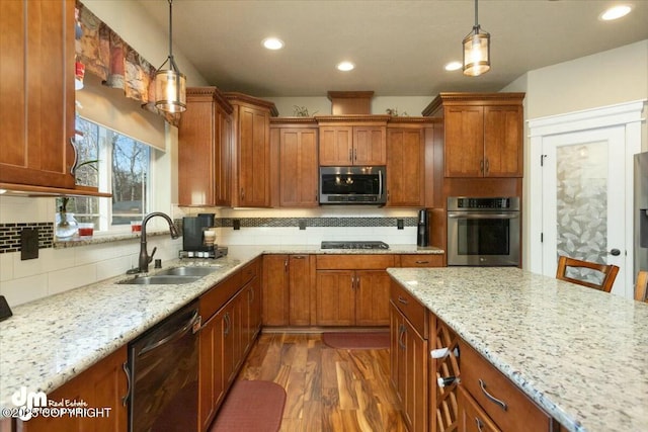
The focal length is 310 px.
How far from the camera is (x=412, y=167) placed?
3580 millimetres

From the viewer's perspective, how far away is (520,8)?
2223 mm

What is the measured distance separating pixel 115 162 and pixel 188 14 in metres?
1.20

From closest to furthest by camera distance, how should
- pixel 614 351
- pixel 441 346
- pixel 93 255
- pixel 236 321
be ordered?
1. pixel 614 351
2. pixel 441 346
3. pixel 93 255
4. pixel 236 321

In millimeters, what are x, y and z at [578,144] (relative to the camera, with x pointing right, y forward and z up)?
(2458, 2971, 694)

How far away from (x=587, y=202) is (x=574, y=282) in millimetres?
1644

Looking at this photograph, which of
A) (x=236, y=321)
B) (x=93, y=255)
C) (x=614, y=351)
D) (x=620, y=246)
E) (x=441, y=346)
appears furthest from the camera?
(x=620, y=246)

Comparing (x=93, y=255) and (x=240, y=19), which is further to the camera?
(x=240, y=19)

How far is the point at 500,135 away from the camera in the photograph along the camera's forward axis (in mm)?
3279

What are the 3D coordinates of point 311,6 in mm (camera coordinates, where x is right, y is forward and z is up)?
(-90, 2180, 1484)

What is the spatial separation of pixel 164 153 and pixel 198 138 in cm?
32

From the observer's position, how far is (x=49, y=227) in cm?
146

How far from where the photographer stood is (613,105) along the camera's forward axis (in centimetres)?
277

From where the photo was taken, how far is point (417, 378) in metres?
1.50

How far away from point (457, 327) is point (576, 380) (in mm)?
376

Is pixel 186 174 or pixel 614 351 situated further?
pixel 186 174

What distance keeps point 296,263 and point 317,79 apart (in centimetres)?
202

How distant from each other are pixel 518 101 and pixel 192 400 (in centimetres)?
386

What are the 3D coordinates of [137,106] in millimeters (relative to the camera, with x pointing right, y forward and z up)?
(-1317, 2170, 771)

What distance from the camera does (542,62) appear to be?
3.00 metres

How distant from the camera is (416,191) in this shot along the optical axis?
11.7 ft

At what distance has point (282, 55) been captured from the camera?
2.85 metres

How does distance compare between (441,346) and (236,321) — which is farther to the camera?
(236,321)
